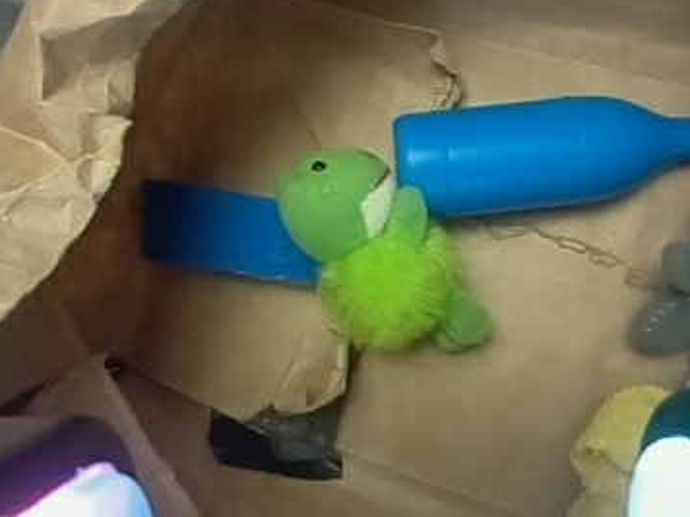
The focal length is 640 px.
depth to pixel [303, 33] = 23.1 centimetres
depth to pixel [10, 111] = 14.9 centimetres
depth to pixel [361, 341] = 19.0 centimetres
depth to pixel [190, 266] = 22.2 centimetres
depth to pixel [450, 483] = 22.1 centimetres
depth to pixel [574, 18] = 21.1 centimetres
